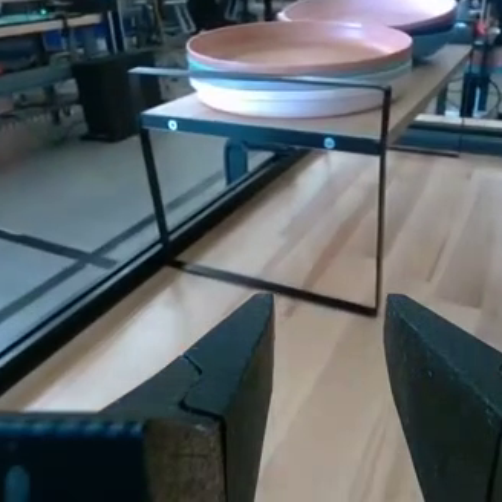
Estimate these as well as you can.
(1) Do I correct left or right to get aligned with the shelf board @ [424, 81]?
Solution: Right.
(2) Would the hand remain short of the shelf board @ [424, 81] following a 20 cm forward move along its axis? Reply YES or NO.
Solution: YES.
